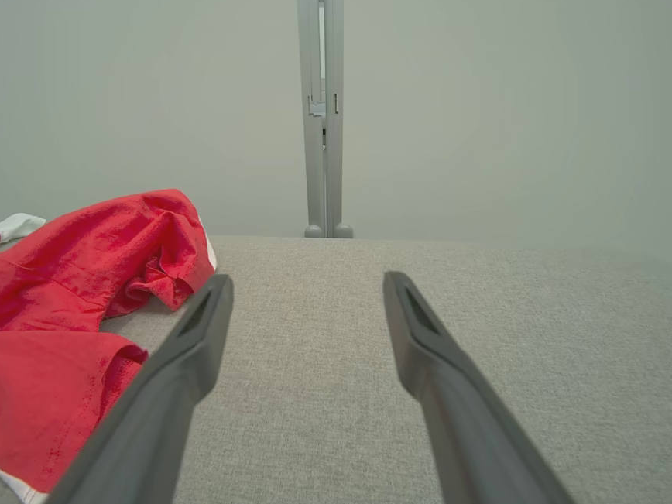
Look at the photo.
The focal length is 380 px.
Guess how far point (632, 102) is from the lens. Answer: 62.8 centimeters.
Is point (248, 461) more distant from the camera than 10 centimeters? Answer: Yes.
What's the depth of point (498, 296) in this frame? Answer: 35.1 centimeters.
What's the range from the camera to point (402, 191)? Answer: 72.9 centimeters.
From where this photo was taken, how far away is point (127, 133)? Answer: 69.1 centimeters.
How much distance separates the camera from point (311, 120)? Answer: 67.3 centimeters.
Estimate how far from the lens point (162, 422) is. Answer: 6.5 centimeters.
